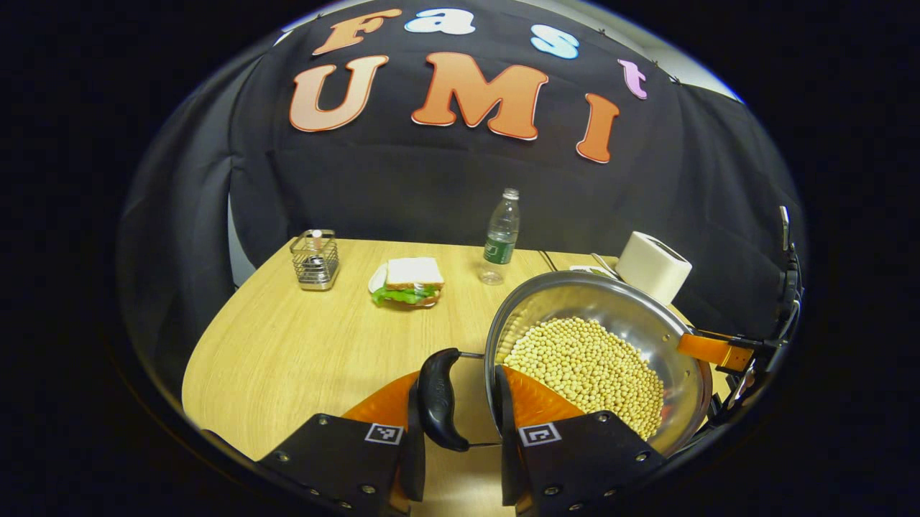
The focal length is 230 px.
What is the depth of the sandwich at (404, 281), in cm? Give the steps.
Actual span ≈ 10.4 cm
Opposite edges: (384, 281), (443, 281)
Apparent span = 443 - 384 = 59 px
Depth = focal length × actual span / apparent span = 230 × 10.4 / 59 = 40.5 cm
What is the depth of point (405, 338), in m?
0.32
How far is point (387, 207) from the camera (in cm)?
63.1
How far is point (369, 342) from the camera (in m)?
0.30
